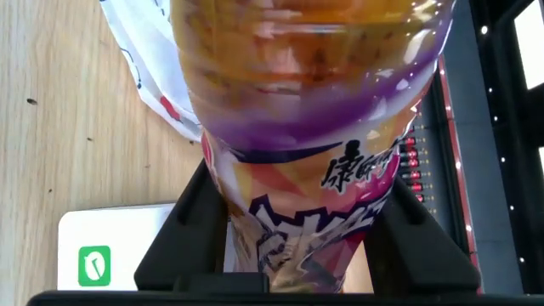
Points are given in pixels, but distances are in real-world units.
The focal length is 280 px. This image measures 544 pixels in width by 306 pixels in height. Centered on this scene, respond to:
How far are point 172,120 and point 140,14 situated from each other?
3.28 inches

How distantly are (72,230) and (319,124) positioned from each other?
0.137 m

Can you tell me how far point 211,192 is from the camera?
3.67 inches

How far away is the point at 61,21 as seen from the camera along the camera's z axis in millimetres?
163

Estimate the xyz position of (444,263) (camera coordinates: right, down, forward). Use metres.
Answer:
(0.043, 0.026, 0.068)

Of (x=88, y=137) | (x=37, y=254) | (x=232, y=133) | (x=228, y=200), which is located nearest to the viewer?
(x=232, y=133)

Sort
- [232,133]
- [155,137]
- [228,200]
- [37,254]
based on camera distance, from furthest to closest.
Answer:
[155,137] > [37,254] > [228,200] > [232,133]

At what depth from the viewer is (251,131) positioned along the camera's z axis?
6.2 centimetres

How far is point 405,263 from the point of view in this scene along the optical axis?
0.224 feet

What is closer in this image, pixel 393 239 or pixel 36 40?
pixel 393 239

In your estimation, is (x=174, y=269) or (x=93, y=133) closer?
(x=174, y=269)

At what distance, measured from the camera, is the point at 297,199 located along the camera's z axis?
0.072 metres

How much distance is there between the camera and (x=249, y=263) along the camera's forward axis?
3.82 inches

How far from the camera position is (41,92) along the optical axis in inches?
5.80

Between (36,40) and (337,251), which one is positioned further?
(36,40)

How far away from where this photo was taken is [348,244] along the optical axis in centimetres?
8.8

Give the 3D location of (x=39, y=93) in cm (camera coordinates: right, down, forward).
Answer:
(-12.0, -3.3, 14.6)

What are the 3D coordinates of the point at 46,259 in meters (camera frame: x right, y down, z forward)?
(-0.111, 0.052, 0.141)

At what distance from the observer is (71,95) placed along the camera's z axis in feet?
0.535

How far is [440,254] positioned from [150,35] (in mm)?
203

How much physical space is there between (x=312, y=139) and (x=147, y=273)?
50mm

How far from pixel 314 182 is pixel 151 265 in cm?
4.5

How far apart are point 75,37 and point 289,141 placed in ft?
0.576
